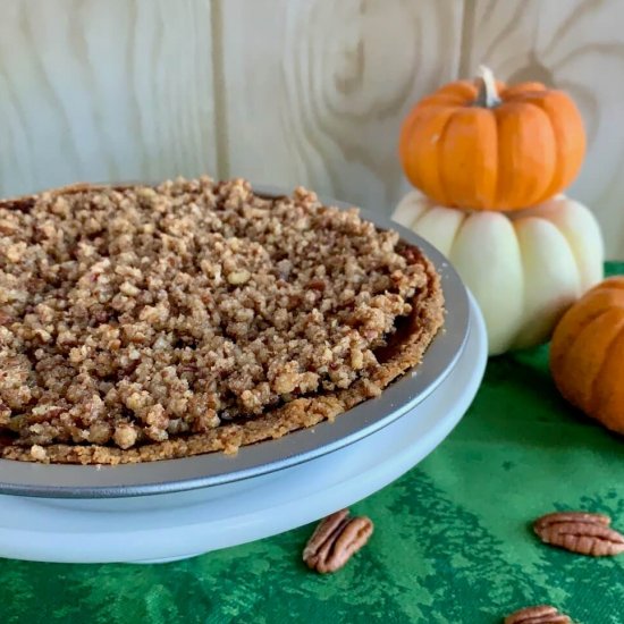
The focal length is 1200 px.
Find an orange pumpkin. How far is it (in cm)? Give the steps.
Pixel: (492, 144)
Edges: (399, 149), (583, 140)
Size in the image = sqrt((583 - 399)^2 + (149 - 140)^2) = 184 px
True size ≈ 7.8 cm
Distance from the camera = focal length * true size / size in the image = 1200 * 7.8 / 184 = 50.9 cm
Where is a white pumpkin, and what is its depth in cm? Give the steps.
Pixel: (515, 261)
Edges: (393, 216), (588, 288)
Size in the image = sqrt((588 - 393)^2 + (288 - 216)^2) = 208 px
True size ≈ 8.9 cm
Distance from the camera = focal length * true size / size in the image = 1200 * 8.9 / 208 = 51.3 cm
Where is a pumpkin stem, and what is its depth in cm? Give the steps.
Pixel: (486, 89)
Edges: (482, 65), (488, 107)
Size in the image = sqrt((488 - 482)^2 + (107 - 65)^2) = 42 px
True size ≈ 1.8 cm
Distance from the camera = focal length * true size / size in the image = 1200 * 1.8 / 42 = 51.4 cm
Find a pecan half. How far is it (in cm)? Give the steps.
Pixel: (336, 541)
Edges: (306, 564), (367, 517)
Size in the image = sqrt((367 - 306)^2 + (564 - 517)^2) = 77 px
True size ≈ 2.7 cm
Distance from the camera = focal length * true size / size in the image = 1200 * 2.7 / 77 = 42.1 cm
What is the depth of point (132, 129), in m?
0.566
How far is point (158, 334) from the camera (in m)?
0.408
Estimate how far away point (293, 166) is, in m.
0.590
